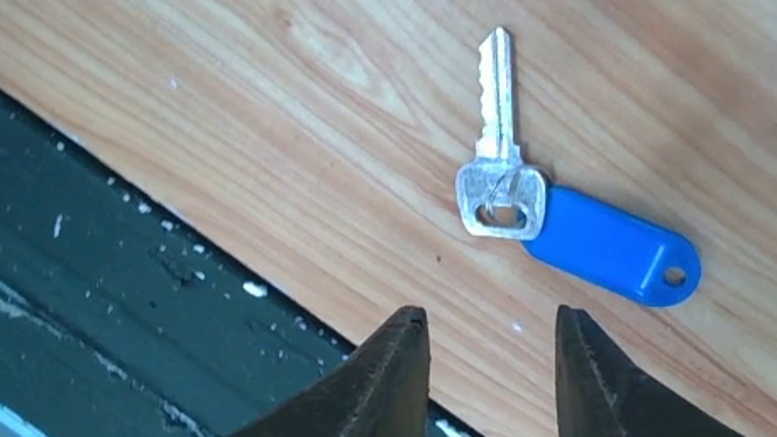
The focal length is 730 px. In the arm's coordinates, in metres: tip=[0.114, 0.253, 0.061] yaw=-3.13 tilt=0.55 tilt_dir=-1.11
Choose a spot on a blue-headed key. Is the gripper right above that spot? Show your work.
Blue-headed key: pixel (611, 248)
Spot straight below the gripper: (515, 241)
Error right in the image ≈ 0.025 m
Error up in the image ≈ 0.001 m
Image right, in the arm's axes = (cos(yaw), sin(yaw)) = (cos(-3.13), sin(-3.13)) = (-1.000, -0.012)
Image up, in the arm's axes = (-sin(yaw), cos(yaw)) = (0.012, -1.000)
Move = error right · image right + error up · image up = 0.025 · (-1.000, -0.012) + 0.001 · (0.012, -1.000) = (-0.025, -0.001) m
Goal = tip + move = (0.114, 0.253) + (-0.025, -0.001) = (0.089, 0.252) m
Length of the move = √((-0.025)² + (-0.001)²) = 0.025 m
Lined up (within 0.02 m)? 0.025 ≥ 0.02, so no
